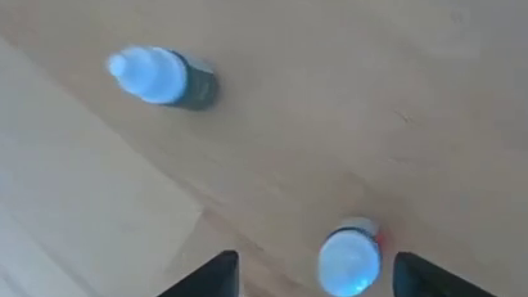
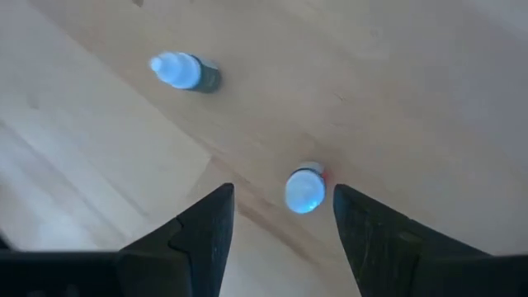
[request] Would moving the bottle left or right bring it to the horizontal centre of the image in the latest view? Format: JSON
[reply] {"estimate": "right"}
